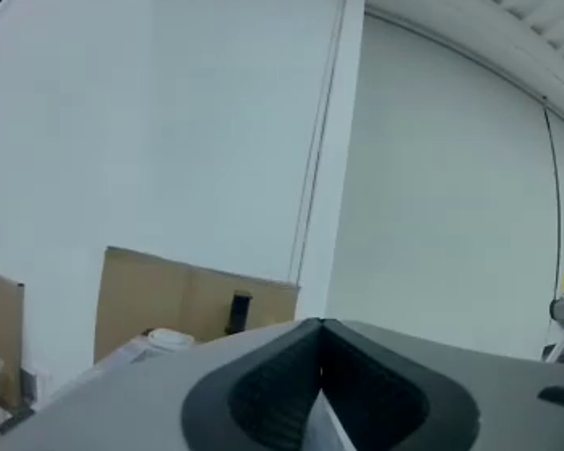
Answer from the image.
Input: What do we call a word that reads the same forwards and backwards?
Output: It is called a palindrome.
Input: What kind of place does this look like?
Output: It looks like an indoor space with tall, plain pale walls and a ribbed ceiling.
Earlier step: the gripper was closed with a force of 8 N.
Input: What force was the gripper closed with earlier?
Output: 8 N
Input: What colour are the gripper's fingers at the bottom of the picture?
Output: Black
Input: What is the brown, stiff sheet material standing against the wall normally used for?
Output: Packaging and making boxes
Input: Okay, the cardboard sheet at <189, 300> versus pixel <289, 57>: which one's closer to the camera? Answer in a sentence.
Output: That's the cardboard sheet at <189, 300>.
